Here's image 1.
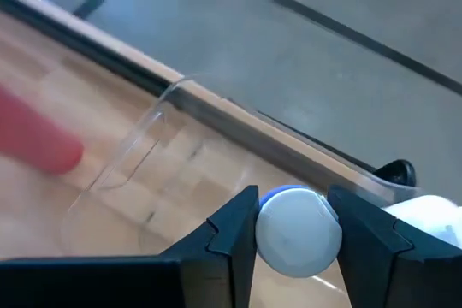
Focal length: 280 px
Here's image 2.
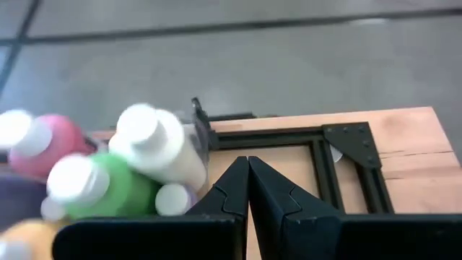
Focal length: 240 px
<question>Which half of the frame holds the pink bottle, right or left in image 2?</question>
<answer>left</answer>
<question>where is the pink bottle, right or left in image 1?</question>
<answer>left</answer>
